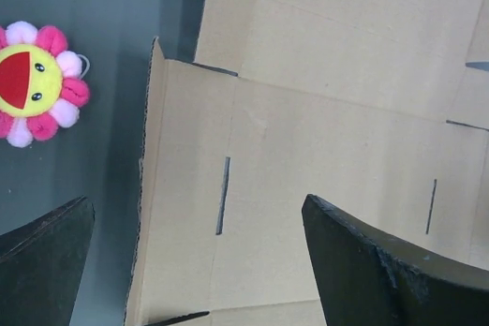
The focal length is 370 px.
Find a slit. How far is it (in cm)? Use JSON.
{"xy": [228, 159], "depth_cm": 27.5}
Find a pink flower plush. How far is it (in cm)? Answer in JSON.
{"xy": [23, 87], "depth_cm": 19.6}
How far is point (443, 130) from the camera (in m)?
0.377
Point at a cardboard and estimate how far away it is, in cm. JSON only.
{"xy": [348, 51], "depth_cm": 31.3}
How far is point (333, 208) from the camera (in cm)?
12.6
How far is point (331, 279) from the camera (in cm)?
11.8
